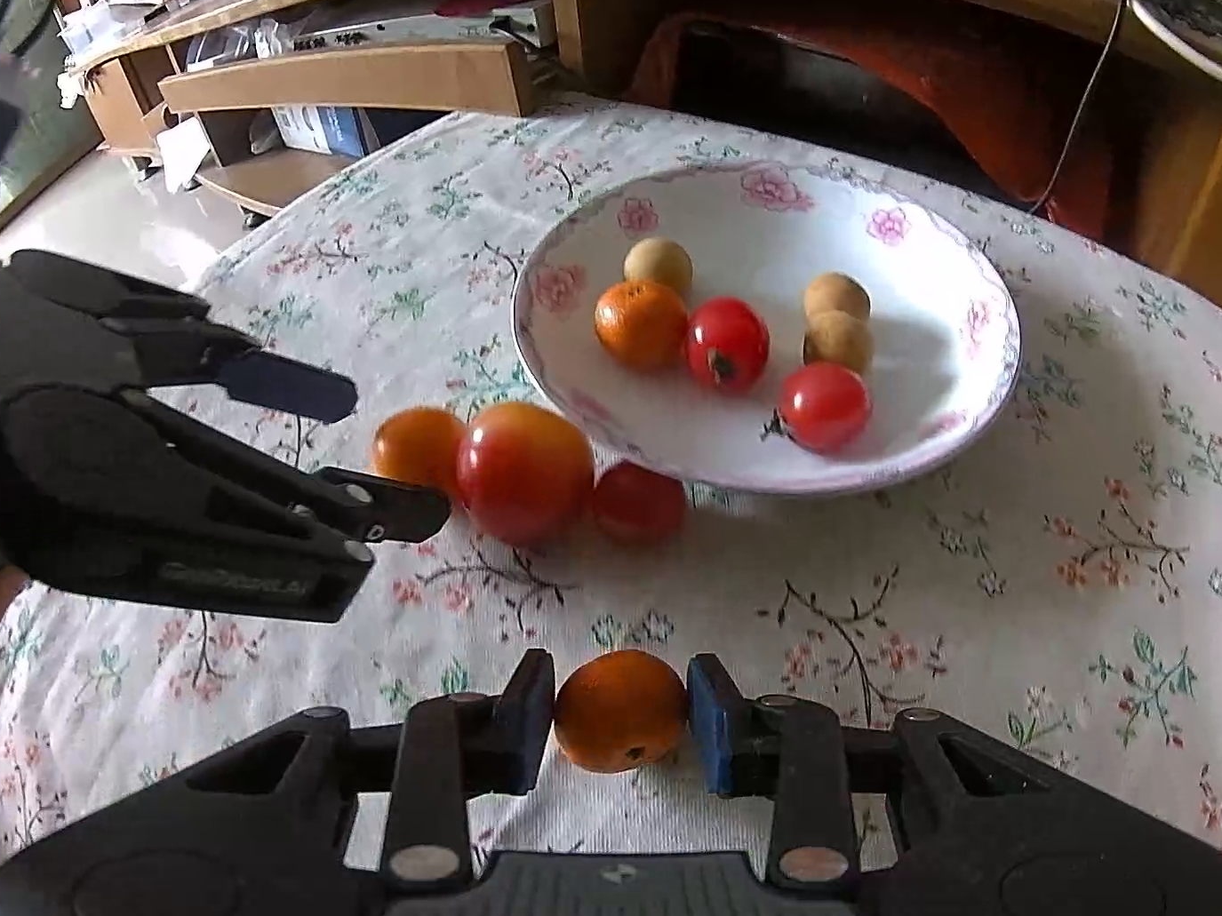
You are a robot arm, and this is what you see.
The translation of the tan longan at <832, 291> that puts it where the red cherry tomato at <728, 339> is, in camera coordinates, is 41 millimeters left, 24 millimeters down and 13 millimeters back.
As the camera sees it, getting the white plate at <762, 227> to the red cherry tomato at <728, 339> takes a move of 29 millimeters left, 71 millimeters down and 62 millimeters back.
